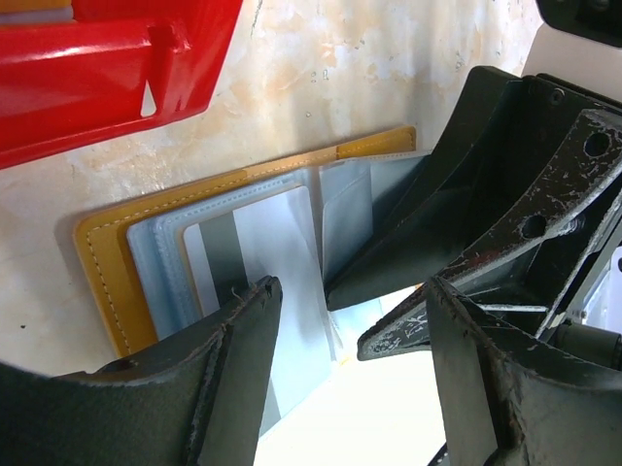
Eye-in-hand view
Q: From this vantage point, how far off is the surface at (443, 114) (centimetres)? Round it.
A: 24 centimeters
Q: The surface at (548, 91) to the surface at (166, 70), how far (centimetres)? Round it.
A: 14 centimeters
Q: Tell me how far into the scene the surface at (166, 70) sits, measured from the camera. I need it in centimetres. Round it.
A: 9 centimeters
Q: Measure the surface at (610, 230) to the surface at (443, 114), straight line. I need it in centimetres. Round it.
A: 12 centimeters
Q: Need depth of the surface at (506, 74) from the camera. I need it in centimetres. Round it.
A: 16 centimeters
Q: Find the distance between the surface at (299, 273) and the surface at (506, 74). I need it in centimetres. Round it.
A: 12 centimeters
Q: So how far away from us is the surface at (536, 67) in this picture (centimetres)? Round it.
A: 17 centimeters
